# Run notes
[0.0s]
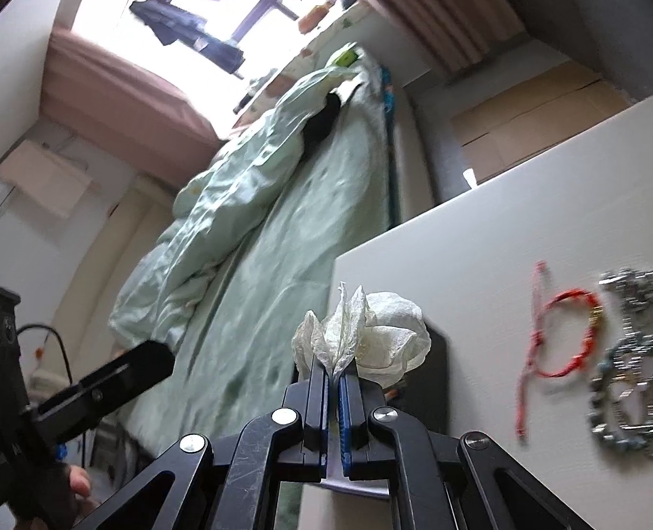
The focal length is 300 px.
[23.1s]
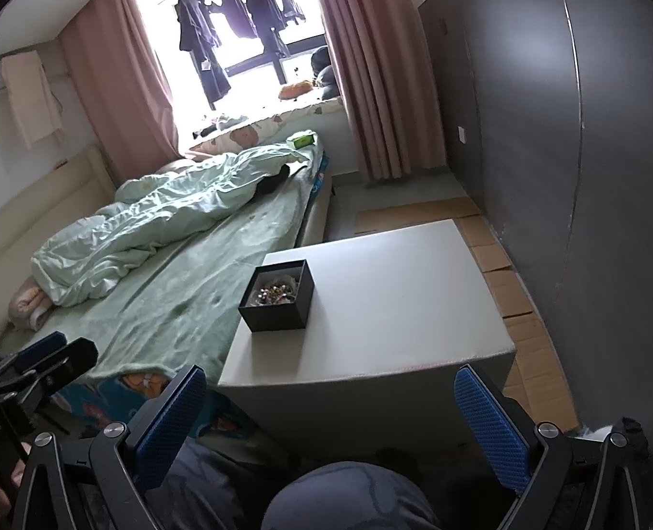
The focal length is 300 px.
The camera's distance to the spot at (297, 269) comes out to 53.0 centimetres.
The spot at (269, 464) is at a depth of 51.3 centimetres.
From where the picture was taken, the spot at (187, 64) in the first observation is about 180.1 centimetres away.
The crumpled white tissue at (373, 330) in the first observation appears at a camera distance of 12.2 centimetres.
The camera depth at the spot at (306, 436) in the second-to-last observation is 7.3 centimetres.
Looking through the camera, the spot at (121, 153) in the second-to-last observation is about 184.0 centimetres away.
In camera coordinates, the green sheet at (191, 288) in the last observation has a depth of 66.7 centimetres.
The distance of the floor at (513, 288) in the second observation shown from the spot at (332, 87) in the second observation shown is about 160.8 centimetres.
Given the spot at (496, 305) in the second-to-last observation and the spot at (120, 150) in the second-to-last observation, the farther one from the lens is the spot at (120, 150) in the second-to-last observation.
